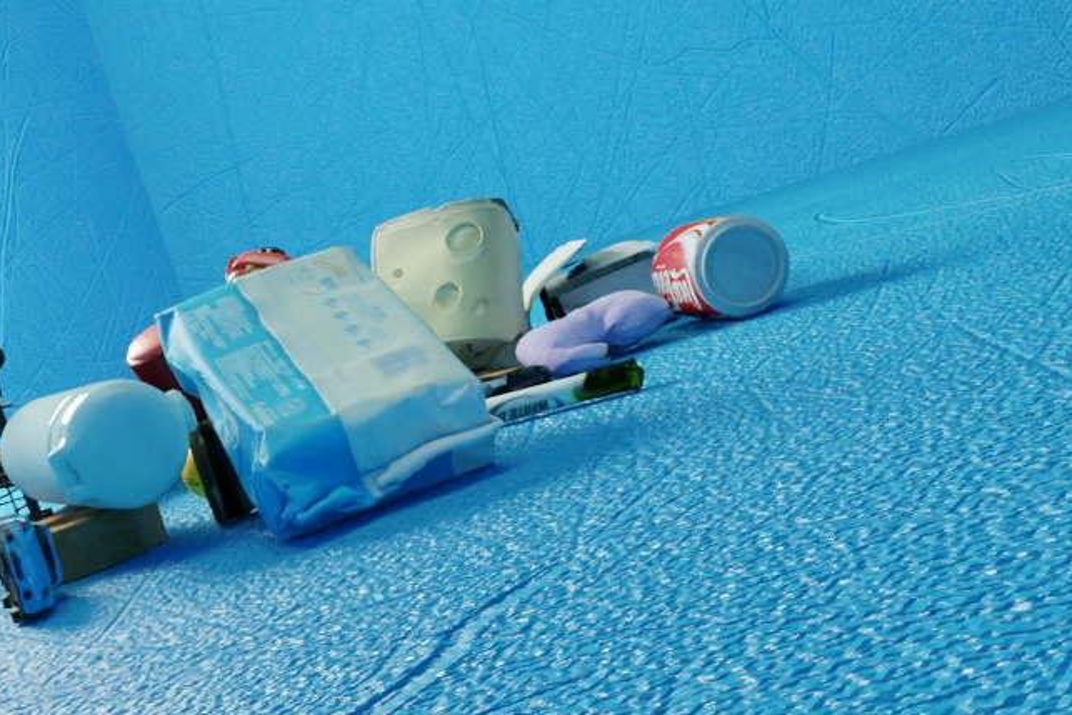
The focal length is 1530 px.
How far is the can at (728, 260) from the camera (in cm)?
99.2
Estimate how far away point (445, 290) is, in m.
1.056
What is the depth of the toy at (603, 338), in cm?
97.9
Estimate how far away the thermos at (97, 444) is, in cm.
82.9
